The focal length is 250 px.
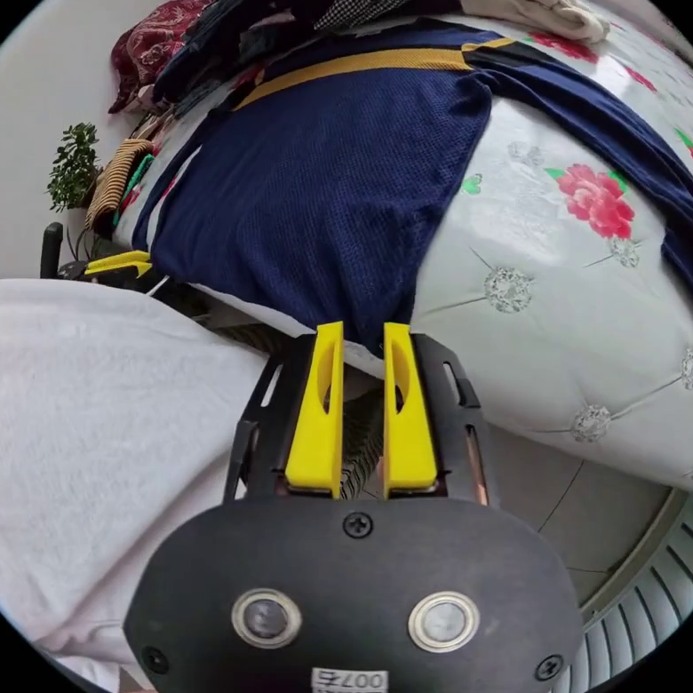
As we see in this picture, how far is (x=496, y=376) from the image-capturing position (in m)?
0.158

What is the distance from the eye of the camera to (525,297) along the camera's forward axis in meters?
0.147

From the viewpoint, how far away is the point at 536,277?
0.144m

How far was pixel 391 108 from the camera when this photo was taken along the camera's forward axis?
0.205 metres

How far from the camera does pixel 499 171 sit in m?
0.161

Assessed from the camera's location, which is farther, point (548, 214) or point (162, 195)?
point (162, 195)

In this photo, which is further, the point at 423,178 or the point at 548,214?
the point at 423,178

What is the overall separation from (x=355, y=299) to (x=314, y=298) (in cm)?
4.2

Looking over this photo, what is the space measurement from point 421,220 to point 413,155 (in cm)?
8.2

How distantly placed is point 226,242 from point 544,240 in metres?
0.332

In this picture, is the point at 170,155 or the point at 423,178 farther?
the point at 170,155

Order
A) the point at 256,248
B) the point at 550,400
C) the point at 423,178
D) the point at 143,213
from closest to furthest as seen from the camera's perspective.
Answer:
the point at 550,400 < the point at 423,178 < the point at 256,248 < the point at 143,213

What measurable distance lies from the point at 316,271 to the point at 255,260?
0.080m

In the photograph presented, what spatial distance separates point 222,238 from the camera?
0.276 metres

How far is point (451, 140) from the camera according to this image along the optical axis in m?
0.174

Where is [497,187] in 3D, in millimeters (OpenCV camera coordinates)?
(129, -133, 161)

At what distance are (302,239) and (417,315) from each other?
129 millimetres

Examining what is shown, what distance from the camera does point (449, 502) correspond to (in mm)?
48

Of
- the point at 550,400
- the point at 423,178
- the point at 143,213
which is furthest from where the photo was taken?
the point at 143,213

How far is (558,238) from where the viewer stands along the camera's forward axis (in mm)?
139

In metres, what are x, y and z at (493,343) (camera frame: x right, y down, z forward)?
(0.103, -0.001, 0.156)

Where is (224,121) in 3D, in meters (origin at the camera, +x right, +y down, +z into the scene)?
(-0.270, -0.484, 0.365)

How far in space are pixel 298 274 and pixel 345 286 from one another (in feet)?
0.173
